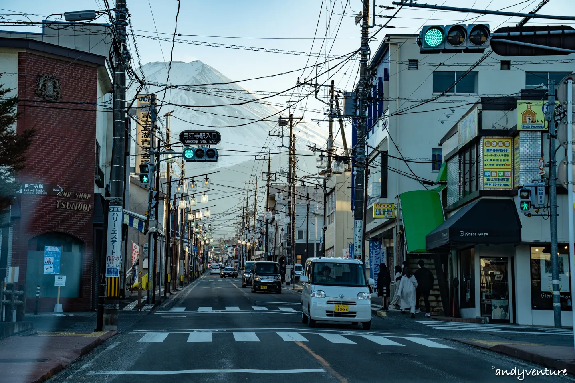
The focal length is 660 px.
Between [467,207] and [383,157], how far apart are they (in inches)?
492

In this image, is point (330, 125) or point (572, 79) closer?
point (572, 79)

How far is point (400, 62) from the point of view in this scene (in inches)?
1389

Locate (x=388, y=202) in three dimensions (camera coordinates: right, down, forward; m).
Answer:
(5.53, 0.60, 35.84)

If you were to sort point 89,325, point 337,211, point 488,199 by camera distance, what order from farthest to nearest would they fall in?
point 337,211 > point 488,199 > point 89,325

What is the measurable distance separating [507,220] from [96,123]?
16623 mm

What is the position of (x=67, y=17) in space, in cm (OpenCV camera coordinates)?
(-568, -451, 1695)

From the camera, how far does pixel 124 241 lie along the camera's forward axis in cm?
3859

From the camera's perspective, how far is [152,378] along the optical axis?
982 cm

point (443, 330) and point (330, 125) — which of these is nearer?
point (443, 330)

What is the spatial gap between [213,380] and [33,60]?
19719 millimetres

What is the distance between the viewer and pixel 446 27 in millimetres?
11797

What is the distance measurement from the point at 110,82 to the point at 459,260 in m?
17.1

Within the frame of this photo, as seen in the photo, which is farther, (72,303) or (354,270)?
(72,303)

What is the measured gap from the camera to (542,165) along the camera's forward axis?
68.9 ft

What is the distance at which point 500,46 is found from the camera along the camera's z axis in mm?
12484

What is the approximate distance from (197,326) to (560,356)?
34.5 ft

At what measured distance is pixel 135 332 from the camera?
1792cm

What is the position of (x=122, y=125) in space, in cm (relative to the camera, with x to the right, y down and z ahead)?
(-467, -188, 1861)

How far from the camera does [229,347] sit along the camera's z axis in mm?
13602

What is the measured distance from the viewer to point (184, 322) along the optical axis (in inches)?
820

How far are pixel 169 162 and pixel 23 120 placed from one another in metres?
13.1

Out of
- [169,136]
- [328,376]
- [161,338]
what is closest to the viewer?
[328,376]
